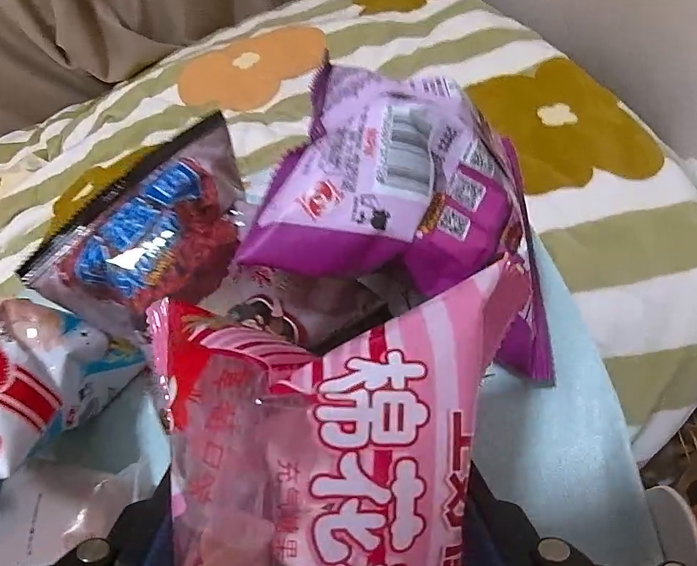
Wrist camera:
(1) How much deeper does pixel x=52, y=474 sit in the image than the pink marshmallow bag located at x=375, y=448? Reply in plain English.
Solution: About 6.5 cm.
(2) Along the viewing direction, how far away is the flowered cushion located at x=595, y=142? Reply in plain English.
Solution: I'd say 46.8 cm.
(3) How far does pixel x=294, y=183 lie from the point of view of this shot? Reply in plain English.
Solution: The depth is 15.3 cm.
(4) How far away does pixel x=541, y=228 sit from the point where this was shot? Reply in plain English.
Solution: I'd say 43.6 cm.
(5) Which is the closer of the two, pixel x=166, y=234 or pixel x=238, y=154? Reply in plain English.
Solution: Pixel x=166, y=234.
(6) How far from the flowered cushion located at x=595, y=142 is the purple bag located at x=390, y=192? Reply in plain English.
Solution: Around 45.0 cm.
